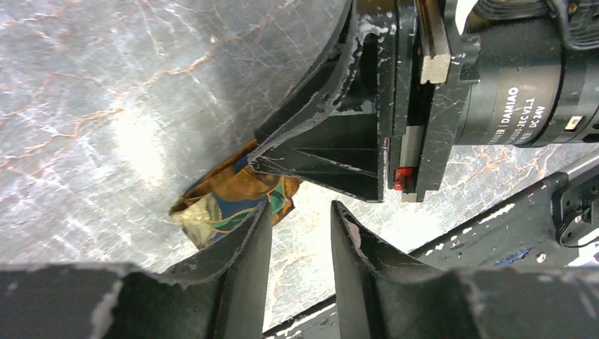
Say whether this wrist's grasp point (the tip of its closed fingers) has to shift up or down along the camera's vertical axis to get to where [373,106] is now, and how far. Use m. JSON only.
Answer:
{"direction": "up", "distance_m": 0.043}

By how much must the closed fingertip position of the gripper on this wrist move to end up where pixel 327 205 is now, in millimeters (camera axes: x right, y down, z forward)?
(20, 9, 86)

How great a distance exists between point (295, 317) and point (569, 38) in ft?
0.787

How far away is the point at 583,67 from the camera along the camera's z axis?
9.9 centimetres

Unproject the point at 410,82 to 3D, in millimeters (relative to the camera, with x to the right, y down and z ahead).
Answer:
(34, -28, 97)

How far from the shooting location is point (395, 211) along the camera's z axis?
25.7 centimetres

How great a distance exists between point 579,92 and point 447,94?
0.050m

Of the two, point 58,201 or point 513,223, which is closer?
point 58,201

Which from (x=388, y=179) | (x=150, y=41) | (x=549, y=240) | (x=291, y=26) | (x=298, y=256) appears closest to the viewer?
(x=388, y=179)

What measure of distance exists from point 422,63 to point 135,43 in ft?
0.532

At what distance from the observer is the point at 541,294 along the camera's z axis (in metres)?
0.032

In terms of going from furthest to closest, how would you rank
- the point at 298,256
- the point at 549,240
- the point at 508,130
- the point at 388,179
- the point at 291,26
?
the point at 549,240, the point at 298,256, the point at 291,26, the point at 388,179, the point at 508,130

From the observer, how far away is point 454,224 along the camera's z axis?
0.283 meters

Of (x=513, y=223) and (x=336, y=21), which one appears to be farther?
(x=513, y=223)

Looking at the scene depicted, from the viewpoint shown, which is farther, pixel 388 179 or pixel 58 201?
pixel 58 201

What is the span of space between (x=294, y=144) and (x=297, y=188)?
63 millimetres

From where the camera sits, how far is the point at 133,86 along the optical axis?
177mm

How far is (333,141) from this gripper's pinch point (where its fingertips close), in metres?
0.036

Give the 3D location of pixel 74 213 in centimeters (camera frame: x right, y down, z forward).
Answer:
(-13.7, 2.6, 18.0)

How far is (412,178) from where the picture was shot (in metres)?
0.144

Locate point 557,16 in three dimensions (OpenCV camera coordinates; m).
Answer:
(0.086, -0.052, 0.102)

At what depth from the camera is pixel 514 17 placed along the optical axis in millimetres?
106

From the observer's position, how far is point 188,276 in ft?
0.211

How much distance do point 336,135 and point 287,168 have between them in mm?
40

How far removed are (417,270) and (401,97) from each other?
0.059 meters

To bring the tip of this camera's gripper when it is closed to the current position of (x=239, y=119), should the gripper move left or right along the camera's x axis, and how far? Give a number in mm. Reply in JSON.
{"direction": "left", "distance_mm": 41}

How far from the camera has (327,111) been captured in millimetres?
118
